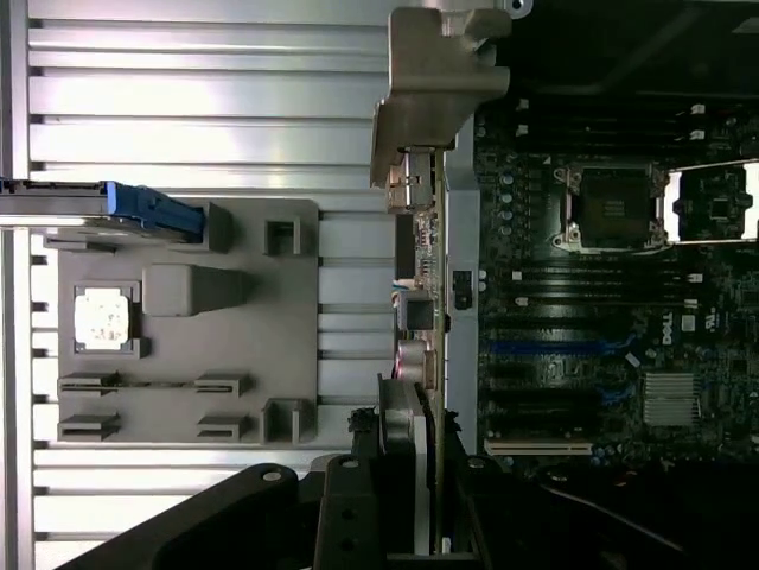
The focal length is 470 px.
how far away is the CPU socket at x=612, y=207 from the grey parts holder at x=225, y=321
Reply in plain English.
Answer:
About 338mm, straight-line.
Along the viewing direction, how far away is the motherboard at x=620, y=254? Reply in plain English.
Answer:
Approximately 387mm.
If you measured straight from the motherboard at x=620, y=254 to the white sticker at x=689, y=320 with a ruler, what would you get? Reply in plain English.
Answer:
Roughly 82mm in a straight line.
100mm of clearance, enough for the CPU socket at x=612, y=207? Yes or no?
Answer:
yes
